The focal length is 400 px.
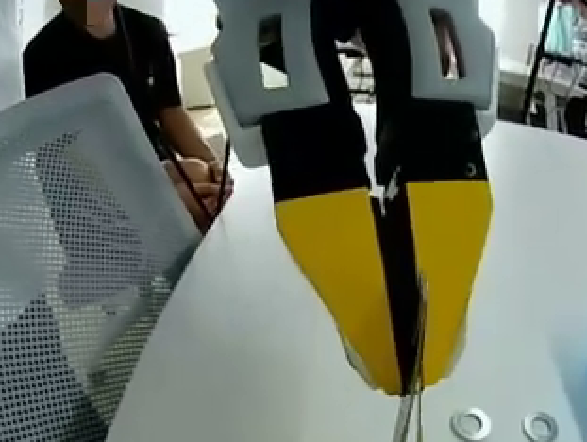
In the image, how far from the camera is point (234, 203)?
1.214 ft

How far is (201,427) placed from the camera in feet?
0.549

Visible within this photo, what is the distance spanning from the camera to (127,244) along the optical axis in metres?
0.263

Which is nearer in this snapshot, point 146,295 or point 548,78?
point 146,295

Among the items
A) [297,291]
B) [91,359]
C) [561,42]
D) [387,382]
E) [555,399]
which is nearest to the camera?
[387,382]

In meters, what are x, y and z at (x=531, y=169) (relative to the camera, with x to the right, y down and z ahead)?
(0.300, -0.081, 0.453)

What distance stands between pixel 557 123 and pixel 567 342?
2256 millimetres

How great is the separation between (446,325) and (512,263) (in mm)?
229

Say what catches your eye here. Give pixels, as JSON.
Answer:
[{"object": "thin metal tweezers", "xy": [404, 427]}]

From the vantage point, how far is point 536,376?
0.173 meters

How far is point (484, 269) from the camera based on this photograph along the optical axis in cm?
26.3

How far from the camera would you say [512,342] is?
0.646 feet

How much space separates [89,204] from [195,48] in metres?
4.076

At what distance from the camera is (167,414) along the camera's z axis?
17.5cm

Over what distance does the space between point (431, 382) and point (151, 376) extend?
0.167 m

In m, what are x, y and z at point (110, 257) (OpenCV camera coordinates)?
(-0.124, 0.017, 0.247)

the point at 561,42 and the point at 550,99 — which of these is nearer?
the point at 561,42

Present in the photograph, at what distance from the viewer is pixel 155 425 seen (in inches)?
6.66
